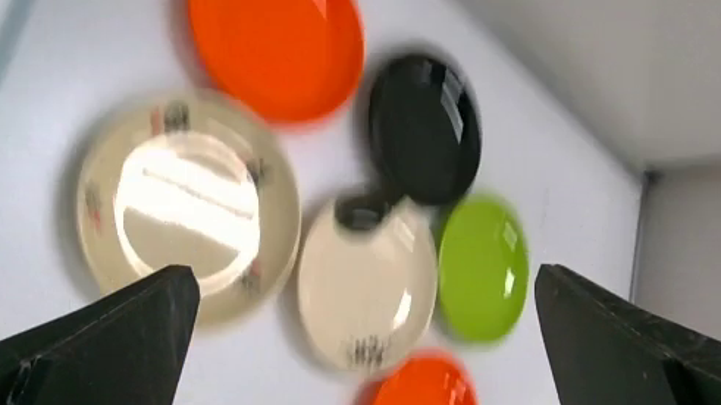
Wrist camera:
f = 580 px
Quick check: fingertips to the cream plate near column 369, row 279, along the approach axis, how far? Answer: 7.1 in
